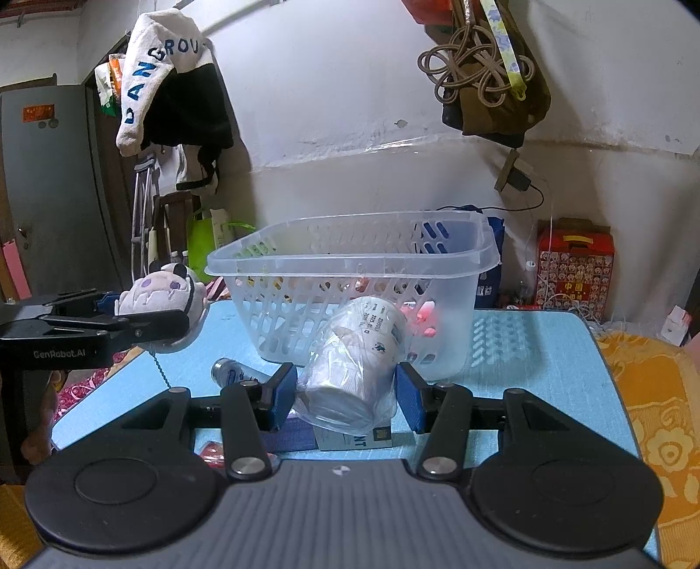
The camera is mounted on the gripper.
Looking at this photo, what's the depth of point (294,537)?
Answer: 3.9 cm
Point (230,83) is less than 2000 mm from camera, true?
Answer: Yes
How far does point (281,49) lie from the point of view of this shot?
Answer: 95.0 cm
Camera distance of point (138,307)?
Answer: 19.2 cm
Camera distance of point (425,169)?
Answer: 95.3 cm
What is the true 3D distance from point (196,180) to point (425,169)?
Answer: 89.7 cm
